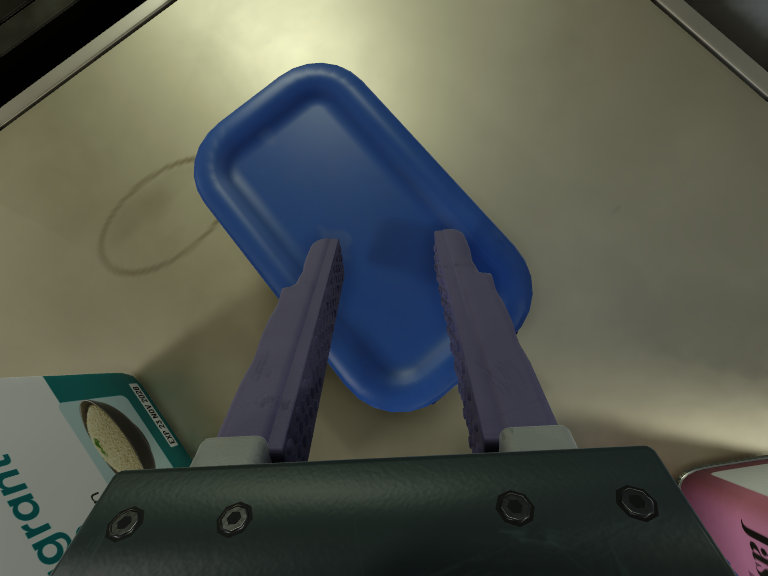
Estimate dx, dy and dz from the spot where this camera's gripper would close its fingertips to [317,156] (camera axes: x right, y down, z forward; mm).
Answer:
(-34, -50, 35)

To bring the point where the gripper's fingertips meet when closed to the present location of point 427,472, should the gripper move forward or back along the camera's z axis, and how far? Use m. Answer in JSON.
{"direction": "back", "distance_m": 0.108}

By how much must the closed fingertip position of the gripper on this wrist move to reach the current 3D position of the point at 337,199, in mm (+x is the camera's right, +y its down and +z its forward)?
(-24, -28, 31)

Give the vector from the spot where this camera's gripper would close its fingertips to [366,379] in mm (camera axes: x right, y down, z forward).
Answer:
(-9, 53, 12)

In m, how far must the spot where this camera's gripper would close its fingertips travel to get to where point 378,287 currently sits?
0.027

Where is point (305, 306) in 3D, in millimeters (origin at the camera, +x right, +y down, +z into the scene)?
(-23, 5, 120)

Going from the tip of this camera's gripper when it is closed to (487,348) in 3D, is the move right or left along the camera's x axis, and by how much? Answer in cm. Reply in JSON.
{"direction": "right", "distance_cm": 2.2}

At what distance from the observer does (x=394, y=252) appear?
193 mm

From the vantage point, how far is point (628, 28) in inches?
10.78

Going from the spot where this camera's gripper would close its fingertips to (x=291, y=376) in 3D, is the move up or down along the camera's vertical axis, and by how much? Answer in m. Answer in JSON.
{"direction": "down", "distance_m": 0.034}

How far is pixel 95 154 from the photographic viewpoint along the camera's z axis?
28.3cm

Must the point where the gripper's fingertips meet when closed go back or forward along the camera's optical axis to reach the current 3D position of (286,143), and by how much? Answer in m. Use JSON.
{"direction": "forward", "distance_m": 0.038}

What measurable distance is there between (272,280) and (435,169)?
91 mm

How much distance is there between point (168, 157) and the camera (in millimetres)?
279

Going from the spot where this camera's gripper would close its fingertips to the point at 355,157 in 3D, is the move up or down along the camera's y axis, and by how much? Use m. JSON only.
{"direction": "up", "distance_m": 0.049}

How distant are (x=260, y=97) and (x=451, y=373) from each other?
0.527 ft

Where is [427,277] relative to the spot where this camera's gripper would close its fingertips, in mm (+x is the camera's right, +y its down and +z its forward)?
(18, 9, 22)

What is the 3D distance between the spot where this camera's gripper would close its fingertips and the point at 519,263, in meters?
0.060

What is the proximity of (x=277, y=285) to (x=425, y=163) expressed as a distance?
89 millimetres

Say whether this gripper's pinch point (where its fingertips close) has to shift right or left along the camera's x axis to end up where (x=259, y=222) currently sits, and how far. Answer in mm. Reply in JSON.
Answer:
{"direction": "left", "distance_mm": 61}
